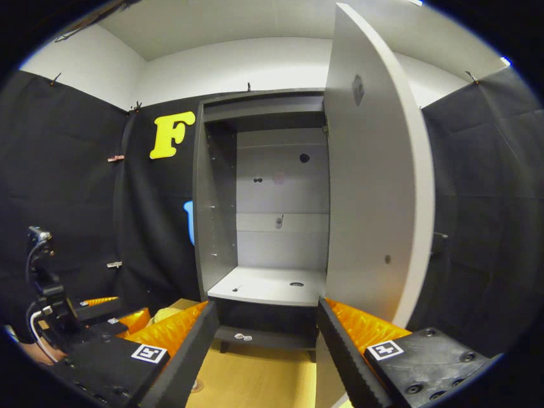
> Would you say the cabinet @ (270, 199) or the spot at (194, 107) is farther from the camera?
the spot at (194, 107)
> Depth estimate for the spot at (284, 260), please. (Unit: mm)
727 mm
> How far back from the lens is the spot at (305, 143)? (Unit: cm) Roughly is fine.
71 cm
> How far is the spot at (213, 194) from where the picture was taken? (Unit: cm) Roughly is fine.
55 cm
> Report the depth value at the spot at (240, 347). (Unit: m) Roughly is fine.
0.61 m
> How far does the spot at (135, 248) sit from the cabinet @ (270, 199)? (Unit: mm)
800 mm
